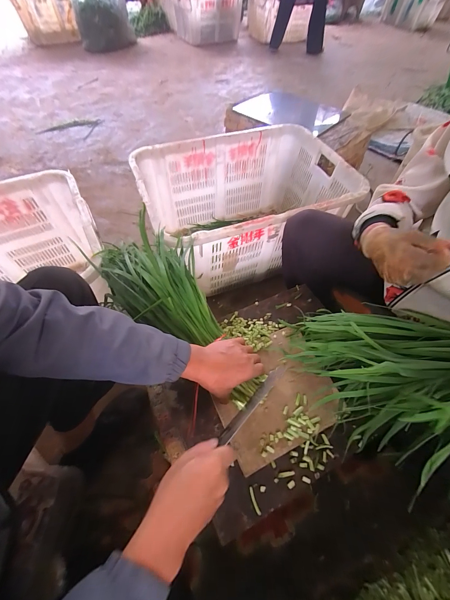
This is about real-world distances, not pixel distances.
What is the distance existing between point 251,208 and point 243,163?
0.790 ft

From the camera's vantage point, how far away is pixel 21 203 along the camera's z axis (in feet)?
2.512

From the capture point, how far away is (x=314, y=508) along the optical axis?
0.642m

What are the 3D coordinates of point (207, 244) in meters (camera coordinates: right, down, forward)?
(-0.045, -0.144, 0.657)

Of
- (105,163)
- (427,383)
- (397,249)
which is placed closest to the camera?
(427,383)

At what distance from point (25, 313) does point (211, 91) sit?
8.362ft

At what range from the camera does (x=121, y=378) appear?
1.222 ft

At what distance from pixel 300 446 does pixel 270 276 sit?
0.635m

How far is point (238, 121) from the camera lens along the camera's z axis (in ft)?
4.166

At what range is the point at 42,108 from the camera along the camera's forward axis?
1654 millimetres

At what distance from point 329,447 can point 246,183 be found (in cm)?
101.1

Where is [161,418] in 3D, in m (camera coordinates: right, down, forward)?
(-0.126, 0.235, 0.500)

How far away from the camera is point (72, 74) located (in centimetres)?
199.5

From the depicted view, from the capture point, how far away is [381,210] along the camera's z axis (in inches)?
19.82

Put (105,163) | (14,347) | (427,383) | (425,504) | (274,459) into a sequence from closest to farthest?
(14,347), (427,383), (274,459), (425,504), (105,163)

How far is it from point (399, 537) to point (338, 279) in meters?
0.650

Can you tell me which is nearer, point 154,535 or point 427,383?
point 154,535

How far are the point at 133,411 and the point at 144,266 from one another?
43.6cm

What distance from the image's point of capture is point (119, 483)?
654mm

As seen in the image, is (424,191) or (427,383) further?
(424,191)

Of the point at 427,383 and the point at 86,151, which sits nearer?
the point at 427,383

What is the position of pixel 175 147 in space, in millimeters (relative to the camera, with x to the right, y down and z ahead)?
(-161, -498, 822)

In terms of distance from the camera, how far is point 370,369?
40.1 centimetres
